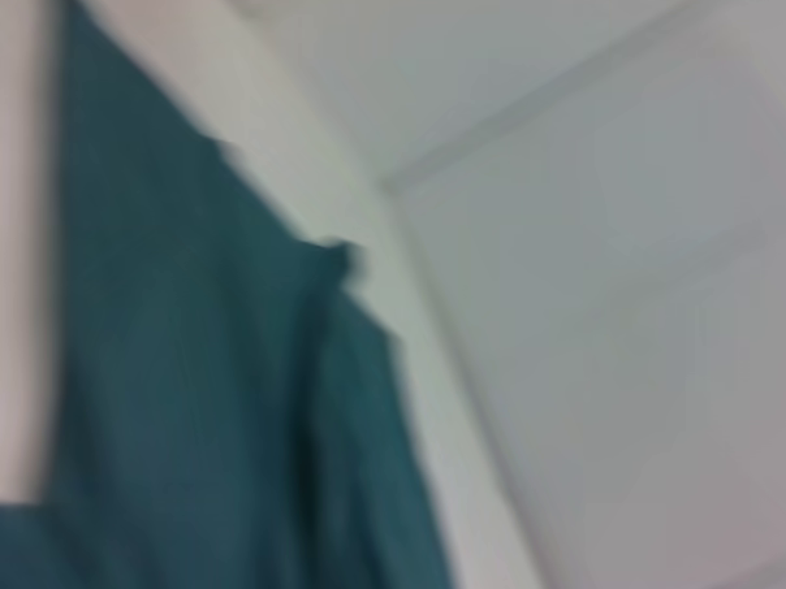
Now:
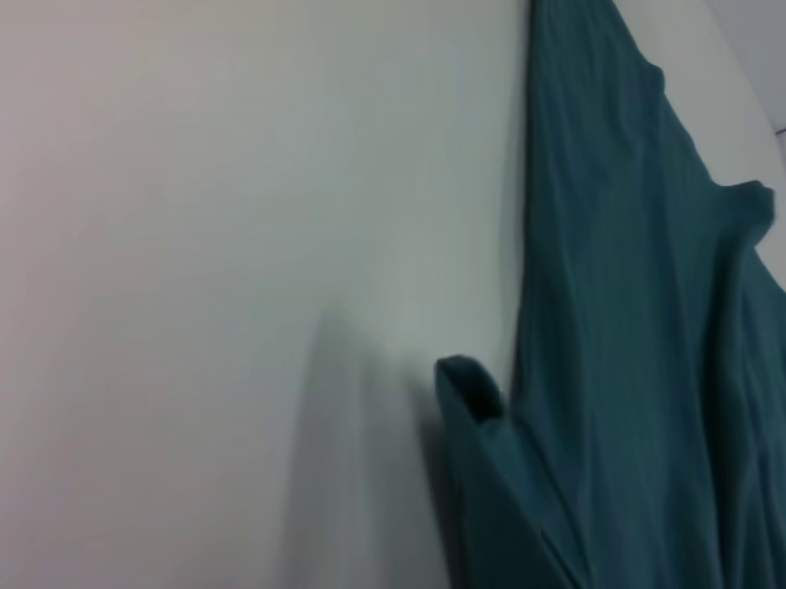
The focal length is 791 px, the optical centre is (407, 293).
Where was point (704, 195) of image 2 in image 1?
[286, 253]
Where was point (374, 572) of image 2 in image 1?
out of view
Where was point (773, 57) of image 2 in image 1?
[364, 123]
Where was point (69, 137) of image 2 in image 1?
out of view
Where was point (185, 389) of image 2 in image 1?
out of view
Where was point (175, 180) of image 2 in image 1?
out of view
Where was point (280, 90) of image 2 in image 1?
out of view
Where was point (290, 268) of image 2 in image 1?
out of view
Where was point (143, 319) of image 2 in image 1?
out of view
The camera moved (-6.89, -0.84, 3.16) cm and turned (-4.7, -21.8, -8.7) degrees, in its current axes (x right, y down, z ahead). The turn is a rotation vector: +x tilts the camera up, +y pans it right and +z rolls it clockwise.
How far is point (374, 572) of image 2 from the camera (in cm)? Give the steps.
Same point in image 1: out of view, so can't triangulate
Depth by eye ~ 19.2 cm
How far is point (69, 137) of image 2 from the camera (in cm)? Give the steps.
Same point in image 1: out of view, so can't triangulate
Depth by eye ~ 15.9 cm
